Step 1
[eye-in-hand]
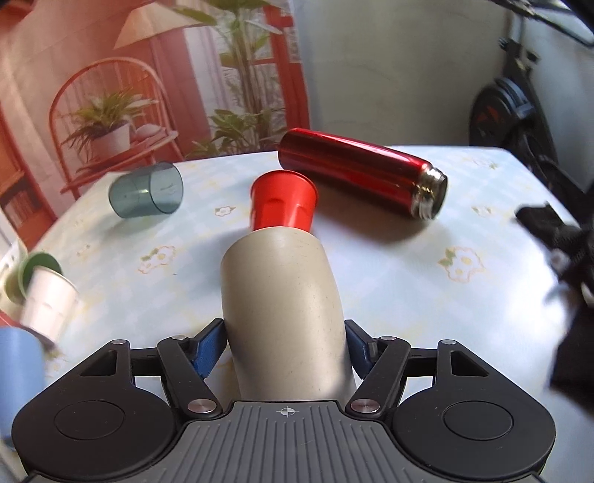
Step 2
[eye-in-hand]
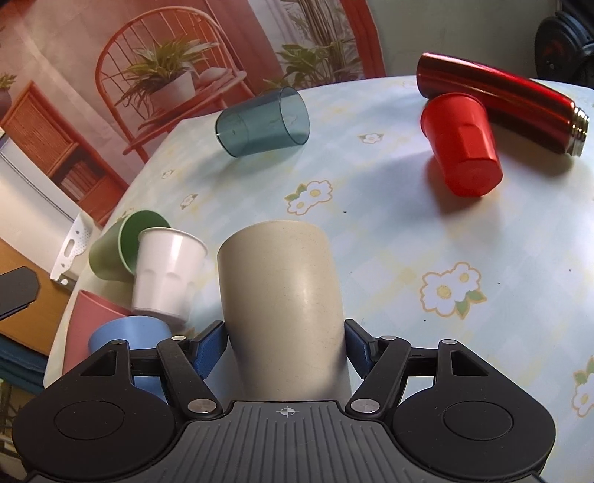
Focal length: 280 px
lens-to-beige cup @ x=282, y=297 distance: 4 inches
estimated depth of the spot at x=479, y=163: 6 inches
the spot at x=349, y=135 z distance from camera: 11 inches
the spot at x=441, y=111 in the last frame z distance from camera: 7 inches
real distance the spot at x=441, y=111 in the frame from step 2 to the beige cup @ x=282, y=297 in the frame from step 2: 7 inches
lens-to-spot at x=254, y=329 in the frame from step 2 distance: 4 inches
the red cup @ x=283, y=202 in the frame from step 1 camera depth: 9 inches
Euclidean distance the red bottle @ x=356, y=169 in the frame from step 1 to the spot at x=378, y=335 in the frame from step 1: 7 inches
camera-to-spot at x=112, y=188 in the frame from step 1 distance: 12 inches
